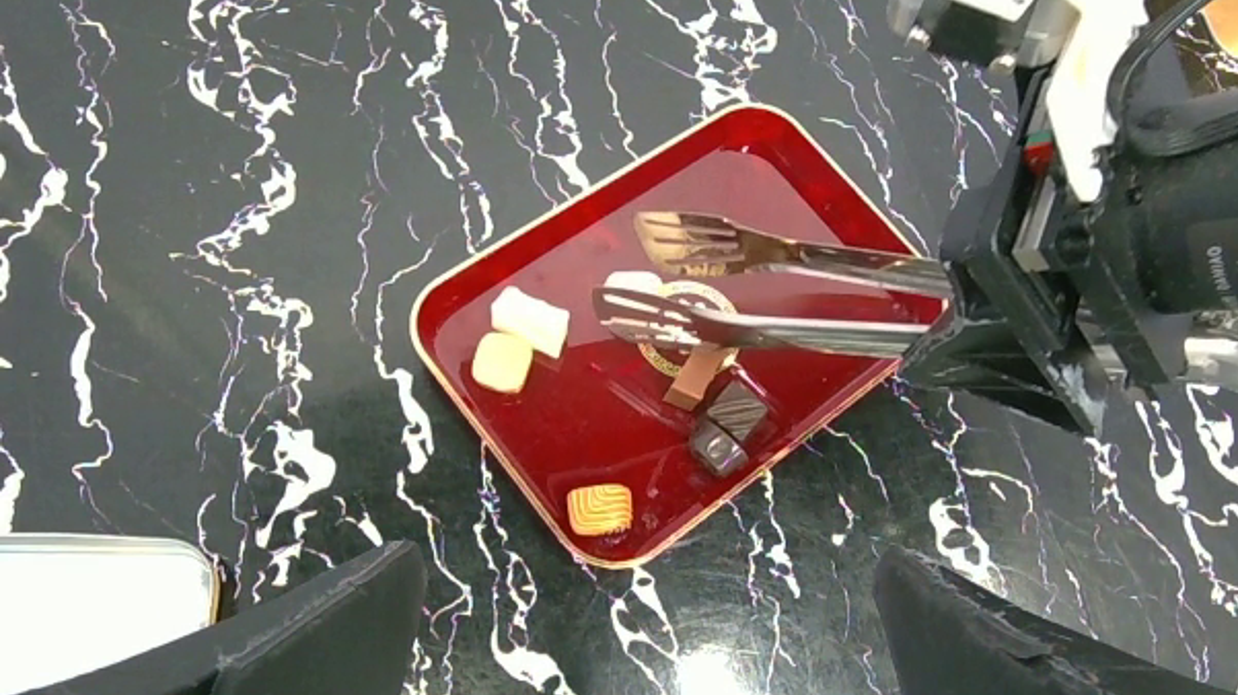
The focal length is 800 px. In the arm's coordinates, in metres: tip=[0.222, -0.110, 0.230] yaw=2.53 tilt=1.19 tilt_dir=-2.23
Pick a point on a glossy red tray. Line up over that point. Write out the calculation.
Glossy red tray: pixel (792, 192)
Going straight down, the gripper lands at: (593, 662)
Offset right in the image ≈ 0.101 m
Offset up in the image ≈ 0.254 m
Image right, in the arm's axes = (cos(yaw), sin(yaw)) = (cos(2.53), sin(2.53)) = (-0.819, 0.574)
Image up, in the arm's axes = (-sin(yaw), cos(yaw)) = (-0.574, -0.819)
Move = offset right · image right + offset up · image up = 0.101 · (-0.819, 0.574) + 0.254 · (-0.574, -0.819) = (-0.229, -0.150) m
New position = tip + move = (0.222, -0.110) + (-0.229, -0.150) = (-0.007, -0.260) m
Distance to move = √((-0.229)² + (-0.150)²) = 0.274 m
Lined up before moving (within 0.02 m)? 0.274 ≥ 0.02, so no
